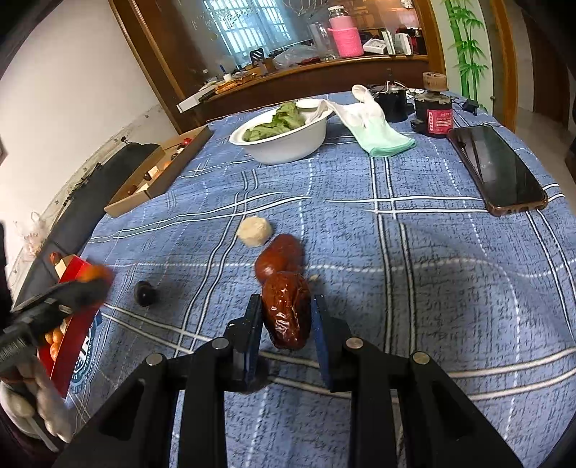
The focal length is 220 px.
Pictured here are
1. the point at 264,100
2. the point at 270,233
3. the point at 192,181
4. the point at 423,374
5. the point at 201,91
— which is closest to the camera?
the point at 423,374

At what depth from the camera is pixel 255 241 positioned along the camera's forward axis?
0.192m

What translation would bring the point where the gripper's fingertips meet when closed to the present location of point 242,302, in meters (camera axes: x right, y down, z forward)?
(-0.036, 0.010, 0.034)

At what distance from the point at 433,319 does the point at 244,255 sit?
0.520ft

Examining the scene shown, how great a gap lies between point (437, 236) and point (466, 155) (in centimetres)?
14.1

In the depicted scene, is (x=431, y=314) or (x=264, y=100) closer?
(x=431, y=314)

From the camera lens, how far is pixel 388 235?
0.466ft

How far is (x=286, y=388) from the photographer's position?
11.1 cm

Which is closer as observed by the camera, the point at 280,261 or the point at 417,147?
the point at 280,261

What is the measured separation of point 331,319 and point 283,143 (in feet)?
0.694

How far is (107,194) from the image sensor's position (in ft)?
3.077

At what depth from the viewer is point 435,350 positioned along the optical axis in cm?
9.4

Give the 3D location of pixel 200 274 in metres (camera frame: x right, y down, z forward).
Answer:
(-0.083, 0.030, 0.198)

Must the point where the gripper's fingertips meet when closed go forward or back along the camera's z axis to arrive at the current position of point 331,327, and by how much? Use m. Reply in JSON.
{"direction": "back", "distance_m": 0.043}

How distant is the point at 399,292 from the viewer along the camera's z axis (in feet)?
0.415

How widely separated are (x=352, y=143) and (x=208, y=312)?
0.848 ft

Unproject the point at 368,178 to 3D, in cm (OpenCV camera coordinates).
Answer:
(8.2, -6.5, 20.8)

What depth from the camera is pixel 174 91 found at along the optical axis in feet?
3.463

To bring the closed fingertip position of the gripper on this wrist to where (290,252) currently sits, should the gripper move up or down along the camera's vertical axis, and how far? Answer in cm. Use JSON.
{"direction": "up", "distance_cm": 3.0}

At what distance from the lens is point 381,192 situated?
0.190 meters

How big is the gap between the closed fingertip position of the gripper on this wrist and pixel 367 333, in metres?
0.051

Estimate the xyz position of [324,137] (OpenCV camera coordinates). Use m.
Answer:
(0.049, -0.140, 0.267)

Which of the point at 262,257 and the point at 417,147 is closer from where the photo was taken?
the point at 262,257

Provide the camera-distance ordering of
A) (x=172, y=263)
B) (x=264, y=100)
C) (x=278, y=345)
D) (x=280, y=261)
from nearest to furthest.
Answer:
(x=278, y=345)
(x=280, y=261)
(x=172, y=263)
(x=264, y=100)

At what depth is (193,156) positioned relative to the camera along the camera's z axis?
18.21 inches

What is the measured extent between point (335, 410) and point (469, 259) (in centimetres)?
11.8
